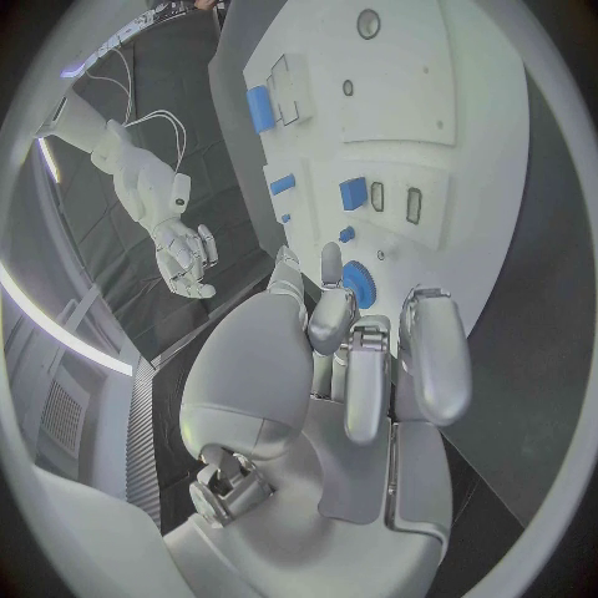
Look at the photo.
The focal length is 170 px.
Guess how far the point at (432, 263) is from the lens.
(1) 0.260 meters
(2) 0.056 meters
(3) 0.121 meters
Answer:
3
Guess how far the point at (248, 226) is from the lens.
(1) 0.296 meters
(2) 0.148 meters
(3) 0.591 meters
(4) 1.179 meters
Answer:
4
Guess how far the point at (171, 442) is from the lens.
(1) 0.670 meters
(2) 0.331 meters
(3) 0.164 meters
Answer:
1
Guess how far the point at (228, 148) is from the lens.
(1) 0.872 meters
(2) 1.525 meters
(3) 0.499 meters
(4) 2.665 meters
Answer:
3
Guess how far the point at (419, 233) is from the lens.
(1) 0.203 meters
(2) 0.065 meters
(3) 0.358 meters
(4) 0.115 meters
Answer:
4
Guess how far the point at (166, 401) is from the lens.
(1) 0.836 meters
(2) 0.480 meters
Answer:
1
